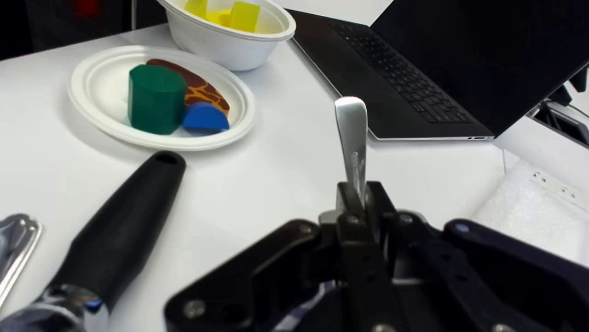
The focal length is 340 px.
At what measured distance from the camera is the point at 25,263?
0.170 metres

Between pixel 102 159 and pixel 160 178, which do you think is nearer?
pixel 160 178

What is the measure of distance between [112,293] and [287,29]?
32.4 cm

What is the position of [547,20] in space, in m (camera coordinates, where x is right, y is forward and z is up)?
(0.359, 0.485, 0.210)

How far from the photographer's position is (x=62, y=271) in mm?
156

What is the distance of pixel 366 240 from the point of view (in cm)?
10.9

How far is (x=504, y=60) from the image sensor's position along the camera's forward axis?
0.508 m

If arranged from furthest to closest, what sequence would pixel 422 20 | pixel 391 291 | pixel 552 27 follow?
pixel 422 20 → pixel 552 27 → pixel 391 291

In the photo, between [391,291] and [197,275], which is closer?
[391,291]

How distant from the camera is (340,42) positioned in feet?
1.828

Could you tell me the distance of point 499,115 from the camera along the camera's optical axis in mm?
494

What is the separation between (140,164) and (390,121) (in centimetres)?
28.7

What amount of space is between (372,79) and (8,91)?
40.8 centimetres

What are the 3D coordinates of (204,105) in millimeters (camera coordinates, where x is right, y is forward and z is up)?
(-76, 276, 50)

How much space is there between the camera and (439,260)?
9.6 cm

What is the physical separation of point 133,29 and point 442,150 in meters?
0.393

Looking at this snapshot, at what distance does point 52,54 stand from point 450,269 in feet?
1.161

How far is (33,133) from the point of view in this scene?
0.757ft

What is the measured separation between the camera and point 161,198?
0.654ft

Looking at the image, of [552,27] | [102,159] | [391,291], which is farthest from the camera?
[552,27]

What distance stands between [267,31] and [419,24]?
0.341m

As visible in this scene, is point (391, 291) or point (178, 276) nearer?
point (391, 291)

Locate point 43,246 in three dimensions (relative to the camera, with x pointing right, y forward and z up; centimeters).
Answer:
(-13.5, 17.9, -4.2)
